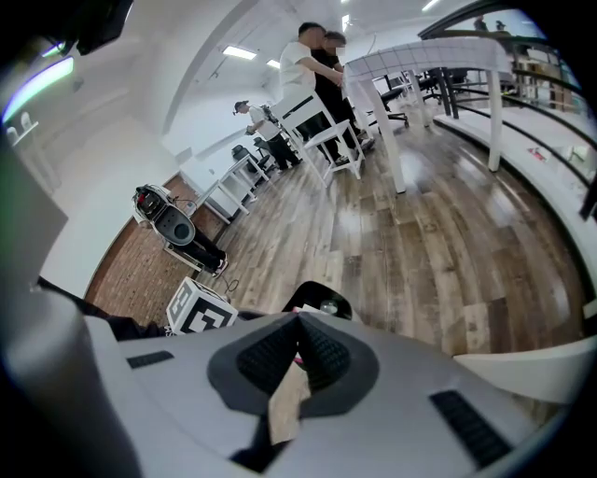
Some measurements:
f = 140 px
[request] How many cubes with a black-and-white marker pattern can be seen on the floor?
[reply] There is one patterned cube.
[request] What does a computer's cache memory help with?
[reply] It keeps frequently used data close at hand so the processor can get it faster.
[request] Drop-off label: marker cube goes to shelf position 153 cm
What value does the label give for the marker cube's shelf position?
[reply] The label gives 153 cm.
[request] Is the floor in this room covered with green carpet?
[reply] No, it's wood-look planks.
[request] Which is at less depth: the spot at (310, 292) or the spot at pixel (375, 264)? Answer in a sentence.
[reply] The spot at (310, 292) is closer.
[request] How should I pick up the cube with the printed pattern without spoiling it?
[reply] Hold it by its edges, keeping the pattern clean.
